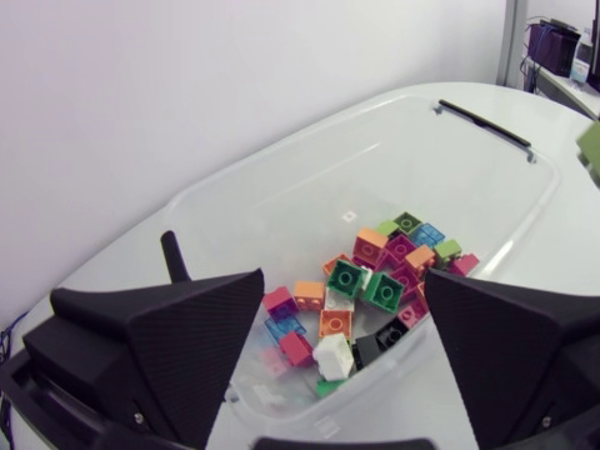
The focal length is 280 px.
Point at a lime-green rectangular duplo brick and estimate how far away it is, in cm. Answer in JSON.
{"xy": [448, 249], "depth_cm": 31.0}
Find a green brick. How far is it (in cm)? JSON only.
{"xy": [345, 280], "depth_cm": 28.8}
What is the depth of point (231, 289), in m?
0.081
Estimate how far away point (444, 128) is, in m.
0.275
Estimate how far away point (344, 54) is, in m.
0.588
